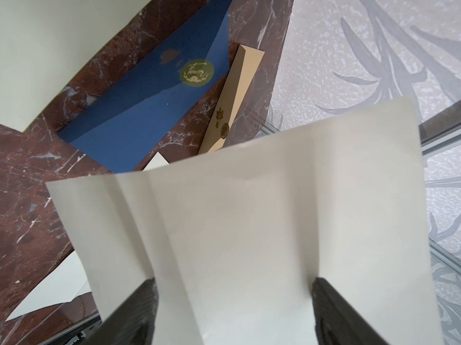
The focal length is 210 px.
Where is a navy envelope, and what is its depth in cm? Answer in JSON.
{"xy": [112, 141], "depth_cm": 21.7}
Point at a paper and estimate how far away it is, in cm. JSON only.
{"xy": [21, 40], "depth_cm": 11.8}
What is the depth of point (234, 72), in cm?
32.9
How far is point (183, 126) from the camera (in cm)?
31.9
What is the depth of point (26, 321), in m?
0.275
